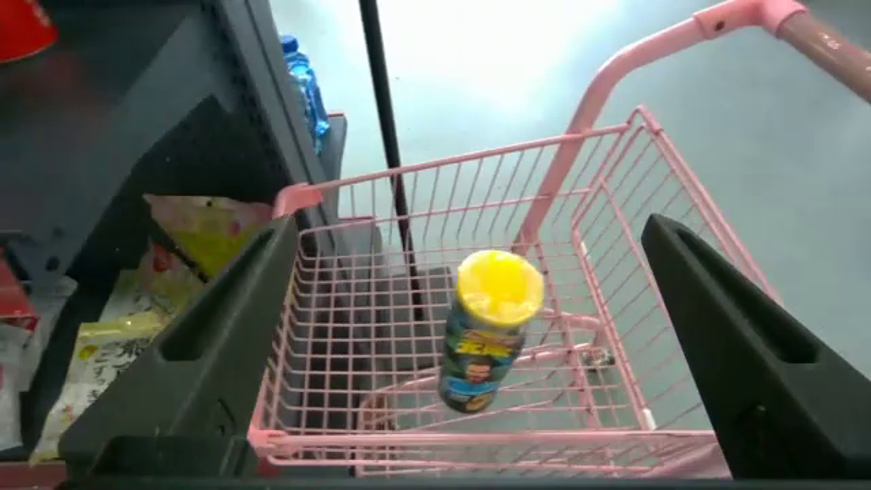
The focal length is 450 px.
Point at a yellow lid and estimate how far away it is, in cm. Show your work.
Location: (500, 283)
Edge pixels: (457, 289), (542, 289)
Apparent size = 542 - 457 = 85 px
True size ~ 6.5 cm
Depth = focal length * true size / apparent size = 450 * 6.5 / 85 = 34.4 cm
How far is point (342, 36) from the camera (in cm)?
230.6
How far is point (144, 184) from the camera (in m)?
0.565
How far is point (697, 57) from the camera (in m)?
2.134
